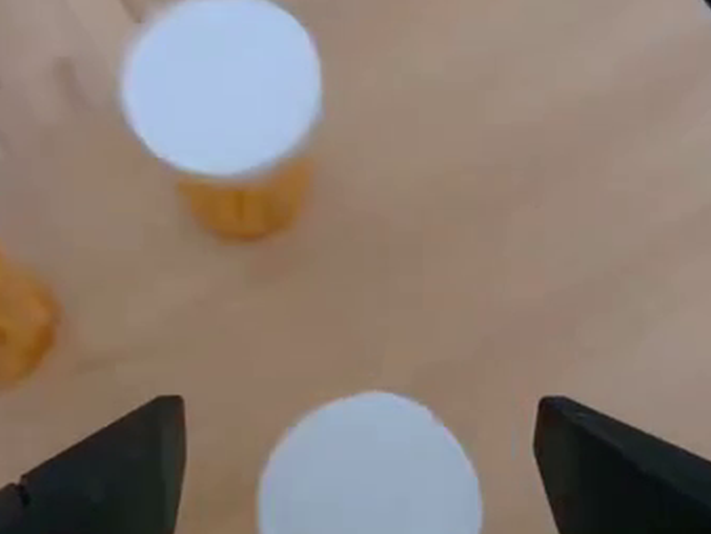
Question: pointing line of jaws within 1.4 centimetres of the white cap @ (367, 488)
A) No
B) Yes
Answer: A

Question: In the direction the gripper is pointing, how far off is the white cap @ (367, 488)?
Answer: 2.2 centimetres.

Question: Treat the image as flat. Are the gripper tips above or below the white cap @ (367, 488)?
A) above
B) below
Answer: A

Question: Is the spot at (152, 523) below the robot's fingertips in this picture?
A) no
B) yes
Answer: B

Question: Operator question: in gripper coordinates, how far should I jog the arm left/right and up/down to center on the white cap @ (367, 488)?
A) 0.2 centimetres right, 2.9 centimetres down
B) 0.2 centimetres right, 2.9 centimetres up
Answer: A

